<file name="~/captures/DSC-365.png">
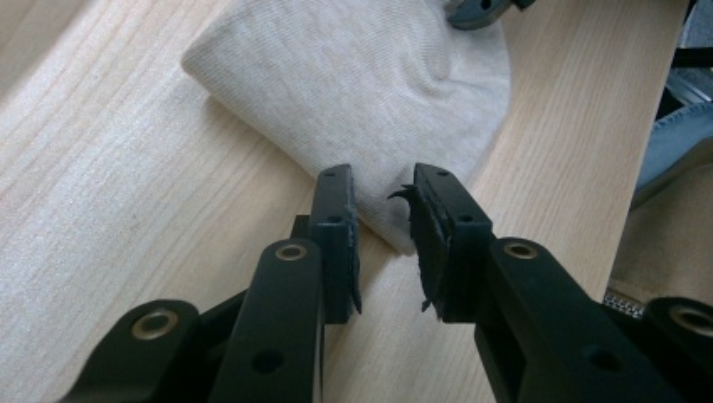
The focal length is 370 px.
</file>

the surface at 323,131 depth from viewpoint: 9.6 cm
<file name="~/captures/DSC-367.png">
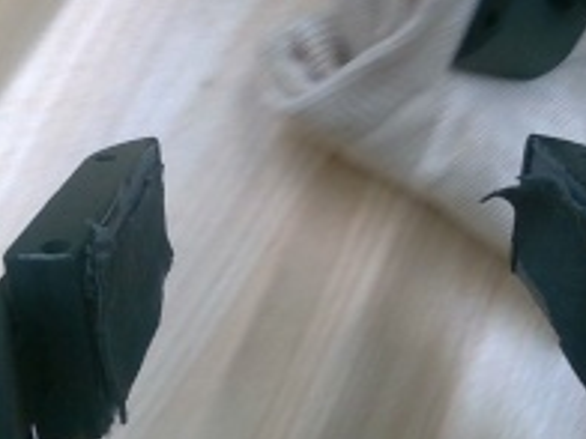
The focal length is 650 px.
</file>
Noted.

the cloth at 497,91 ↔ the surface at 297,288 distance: 5.5 cm
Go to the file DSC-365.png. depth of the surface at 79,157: 10.3 cm
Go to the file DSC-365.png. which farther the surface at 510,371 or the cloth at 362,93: the cloth at 362,93
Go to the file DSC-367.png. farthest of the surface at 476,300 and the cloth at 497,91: the surface at 476,300
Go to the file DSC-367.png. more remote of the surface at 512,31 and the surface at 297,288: the surface at 297,288
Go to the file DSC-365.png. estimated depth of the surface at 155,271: 10.3 cm
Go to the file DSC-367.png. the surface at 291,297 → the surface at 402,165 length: 3.5 cm
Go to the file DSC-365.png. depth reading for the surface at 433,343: 11.8 cm
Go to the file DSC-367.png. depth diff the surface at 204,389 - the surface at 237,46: -2.4 cm
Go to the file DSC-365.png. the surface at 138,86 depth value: 11.1 cm
